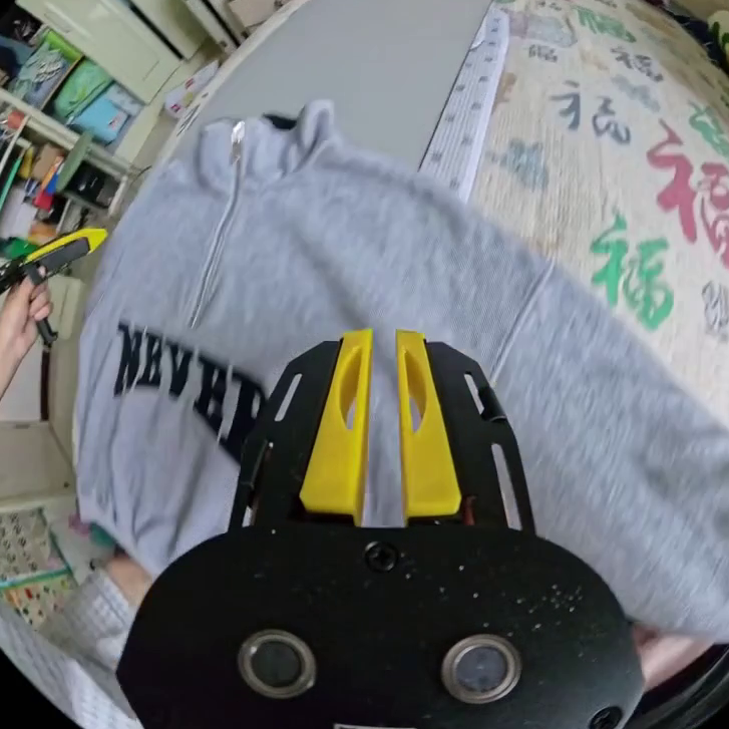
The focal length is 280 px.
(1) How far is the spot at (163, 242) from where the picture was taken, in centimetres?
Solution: About 32.0 cm.
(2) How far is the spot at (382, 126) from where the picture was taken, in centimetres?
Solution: About 24.2 cm.
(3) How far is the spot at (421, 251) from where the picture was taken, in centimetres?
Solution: About 23.0 cm.
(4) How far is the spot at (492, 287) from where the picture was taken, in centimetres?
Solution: About 21.5 cm.
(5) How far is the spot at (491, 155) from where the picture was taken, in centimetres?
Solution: About 21.3 cm.
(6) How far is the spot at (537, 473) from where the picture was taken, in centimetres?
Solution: About 20.0 cm.
